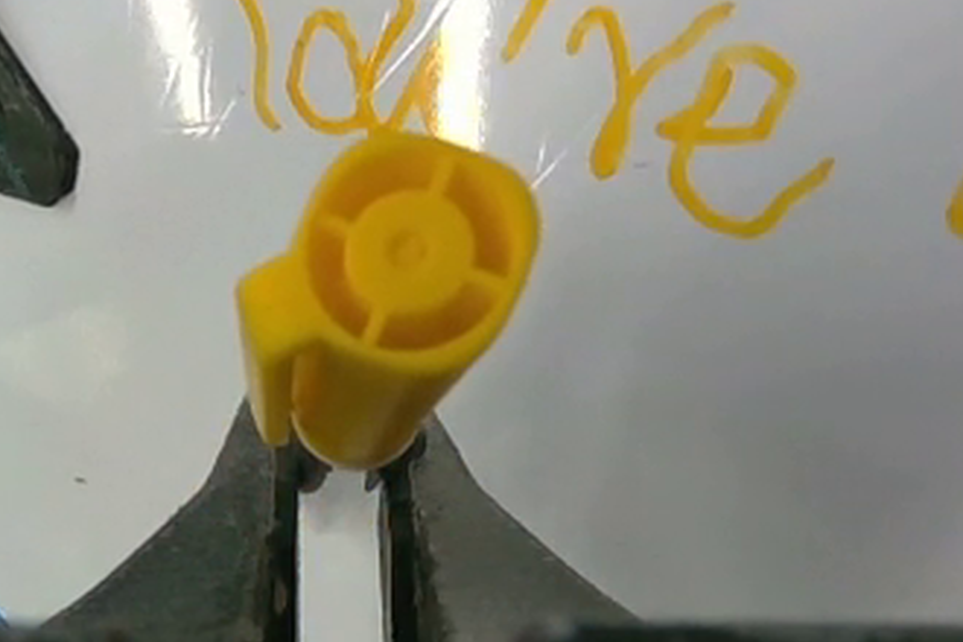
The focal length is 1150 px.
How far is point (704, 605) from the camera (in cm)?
18.7
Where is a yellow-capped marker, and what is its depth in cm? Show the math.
Location: (404, 272)
Edges: (297, 233), (466, 367)
Size in pixels = sqrt((466 - 297)**2 + (367 - 233)**2) = 216 px
Actual size ~ 1.4 cm
Depth = focal length * actual size / size in pixels = 1150 * 1.4 / 216 = 7.5 cm
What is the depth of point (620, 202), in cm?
17.4
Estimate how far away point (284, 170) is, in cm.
20.0
